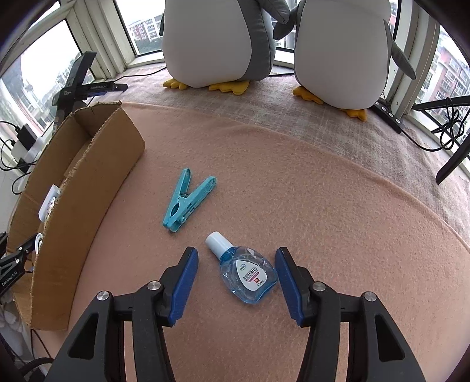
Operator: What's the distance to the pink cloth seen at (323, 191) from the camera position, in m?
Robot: 0.14
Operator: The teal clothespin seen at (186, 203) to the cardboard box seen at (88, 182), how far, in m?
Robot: 0.09
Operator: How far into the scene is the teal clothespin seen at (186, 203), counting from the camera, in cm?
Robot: 13
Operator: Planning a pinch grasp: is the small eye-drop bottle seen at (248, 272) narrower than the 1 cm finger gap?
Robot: No
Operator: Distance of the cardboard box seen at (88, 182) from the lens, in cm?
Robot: 12
